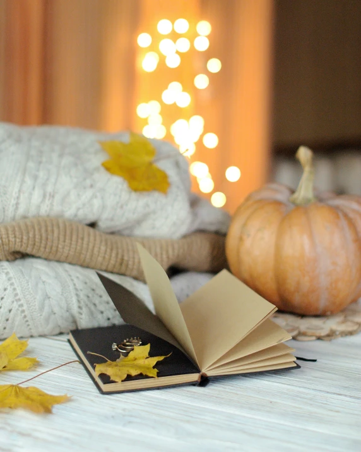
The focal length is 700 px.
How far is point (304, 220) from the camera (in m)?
0.885
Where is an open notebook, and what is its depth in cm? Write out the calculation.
Pixel: (189, 332)
Edge pixels: (71, 332), (285, 332)
Size in pixels = 285 − 71 = 214 px
Real size ≈ 21.4 cm
Distance from the camera = focal length × real size / size in pixels = 700 × 21.4 / 214 = 70.0 cm
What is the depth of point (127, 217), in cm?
89.5
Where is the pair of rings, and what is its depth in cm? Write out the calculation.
Pixel: (127, 345)
Edge pixels: (112, 349), (141, 341)
Size in pixels = √((141 − 112)² + (349 − 341)²) = 30 px
Real size ≈ 3.0 cm
Distance from the camera = focal length × real size / size in pixels = 700 × 3.0 / 30 = 70.0 cm
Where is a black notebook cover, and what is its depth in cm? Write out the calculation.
Pixel: (117, 336)
Edge pixels: (69, 341), (198, 369)
Size in pixels = √((198 − 69)² + (369 − 341)²) = 132 px
Real size ≈ 13.5 cm
Distance from the camera = focal length × real size / size in pixels = 700 × 13.5 / 132 = 71.6 cm
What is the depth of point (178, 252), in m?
0.911
